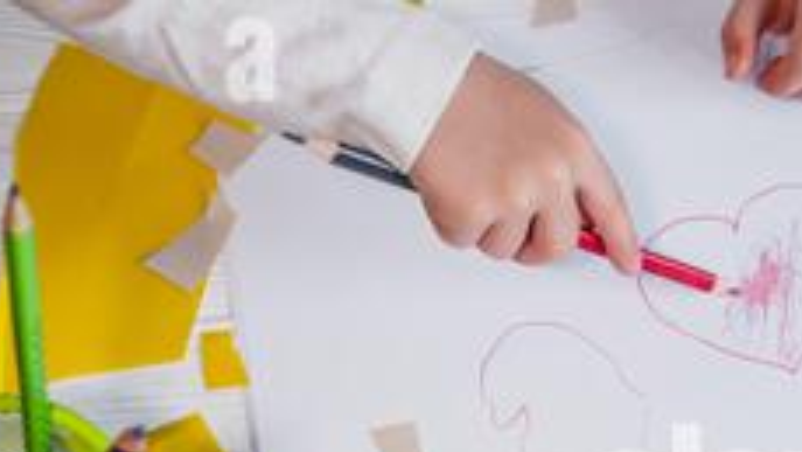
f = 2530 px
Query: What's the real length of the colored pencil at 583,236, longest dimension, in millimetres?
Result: 171 millimetres
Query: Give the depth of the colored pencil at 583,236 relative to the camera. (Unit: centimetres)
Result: 92.2 centimetres
